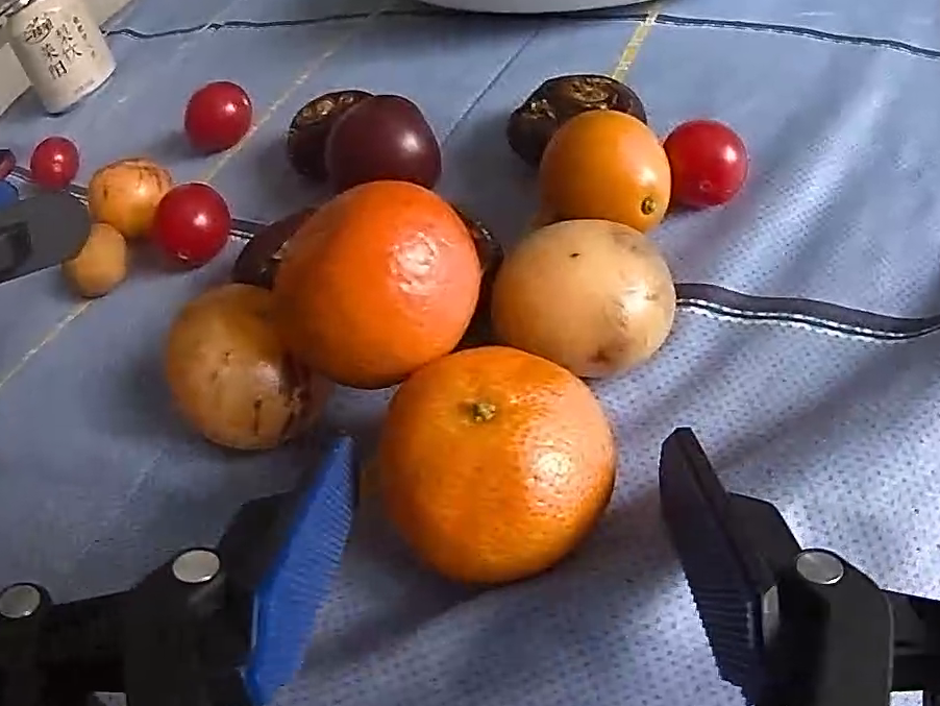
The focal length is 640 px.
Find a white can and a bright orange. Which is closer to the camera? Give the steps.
White can: at (65, 55), depth ~ 34.3 cm
Bright orange: at (602, 164), depth ~ 16.5 cm
Compare the depths: 16.5 < 34.3
Closer to the camera: bright orange
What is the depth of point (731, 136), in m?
0.181
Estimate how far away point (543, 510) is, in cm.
10.6
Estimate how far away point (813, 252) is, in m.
0.171
